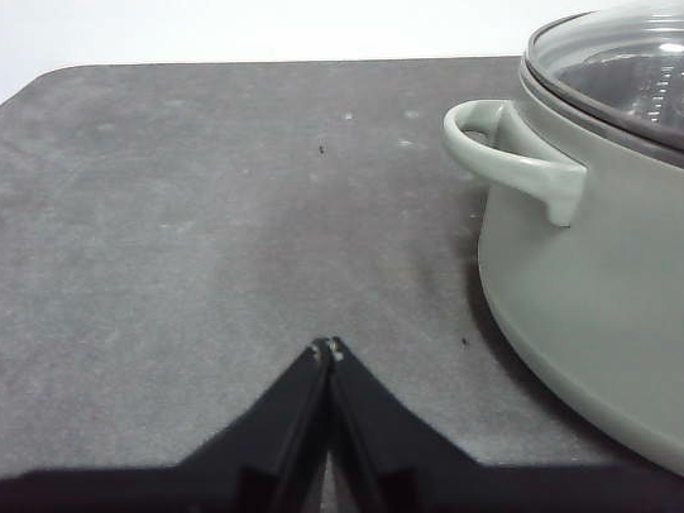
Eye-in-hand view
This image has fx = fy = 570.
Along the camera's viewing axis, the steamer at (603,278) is 21.2 cm out.
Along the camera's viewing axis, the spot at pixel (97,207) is 43.2 cm out.
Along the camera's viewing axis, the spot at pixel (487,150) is 21.4 cm out.
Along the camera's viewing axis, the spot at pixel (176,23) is 72.7 cm out.
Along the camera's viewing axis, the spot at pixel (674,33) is 32.5 cm out.
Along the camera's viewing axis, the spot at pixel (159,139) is 53.9 cm out.
